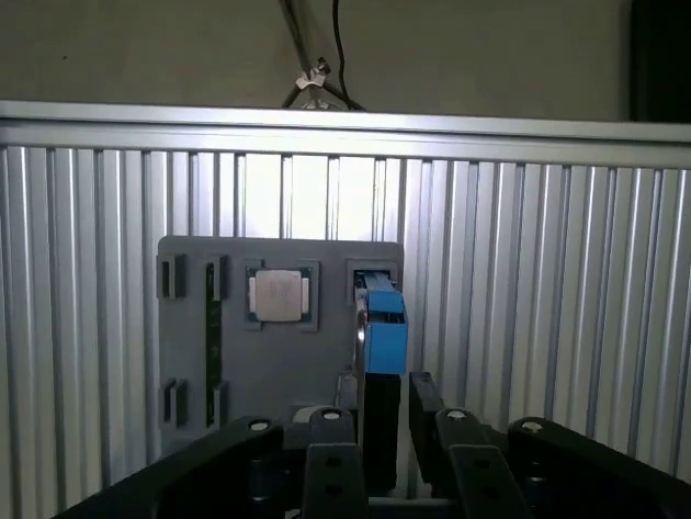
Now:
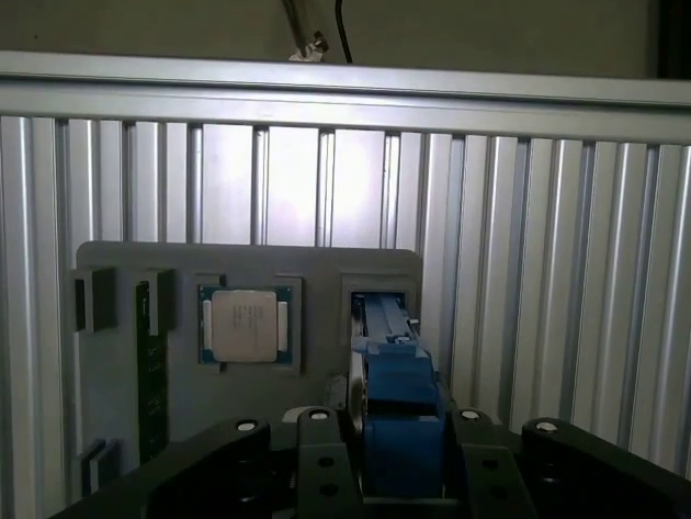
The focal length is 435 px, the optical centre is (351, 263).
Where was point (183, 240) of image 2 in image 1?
[231, 234]
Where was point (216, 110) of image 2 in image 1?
[256, 144]
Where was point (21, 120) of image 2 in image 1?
[117, 152]
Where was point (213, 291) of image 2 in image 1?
[256, 271]
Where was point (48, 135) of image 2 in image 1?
[136, 162]
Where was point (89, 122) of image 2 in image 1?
[165, 153]
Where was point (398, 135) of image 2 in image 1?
[385, 160]
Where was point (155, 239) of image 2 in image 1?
[211, 234]
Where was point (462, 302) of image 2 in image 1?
[431, 278]
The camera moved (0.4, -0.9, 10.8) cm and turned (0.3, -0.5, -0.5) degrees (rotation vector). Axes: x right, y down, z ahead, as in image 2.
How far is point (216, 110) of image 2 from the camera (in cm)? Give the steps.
In image 1: (256, 144)
Lens distortion: small
Without the rotation = (256, 144) rotated by (-0.3, 0.5, 0.5) degrees = (261, 146)
Disparity in x = 261 - 216 = 45 px
Pixels from centre = 261 - 351 = -90 px
Depth = (focal length · move right - pixels from centre · move ahead) / disparity = (435 · 0.4 - (-90) · 10.8) / 45 = (174 - (-972)) / 45 = 1146 / 45 = 25.5 cm
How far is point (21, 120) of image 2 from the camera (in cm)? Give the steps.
In image 1: (117, 152)
Lens distortion: small
Without the rotation = (117, 152) rotated by (-0.3, 0.5, 0.5) degrees = (123, 153)
Disparity in x = 123 - 21 = 102 px
Pixels from centre = 123 - 351 = -228 px
Depth = (focal length · move right - pixels from centre · move ahead) / disparity = (435 · 0.4 - (-228) · 10.8) / 102 = (174 - (-2462.4)) / 102 = 2636.4 / 102 = 25.8 cm
